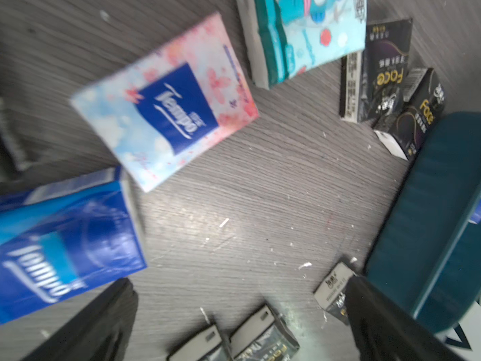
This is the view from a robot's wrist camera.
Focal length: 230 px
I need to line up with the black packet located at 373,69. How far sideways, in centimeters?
right by 9.7

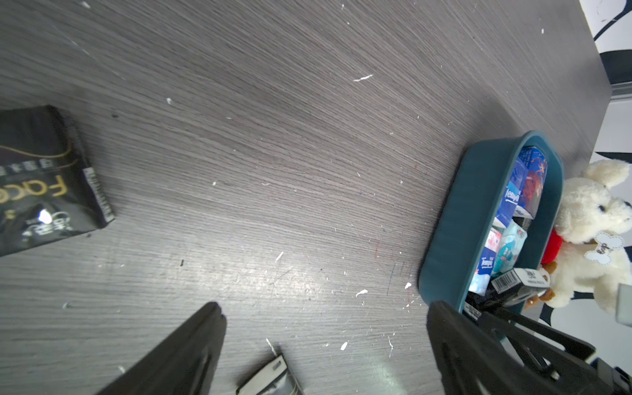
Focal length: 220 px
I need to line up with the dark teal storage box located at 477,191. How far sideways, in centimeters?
right by 17.8

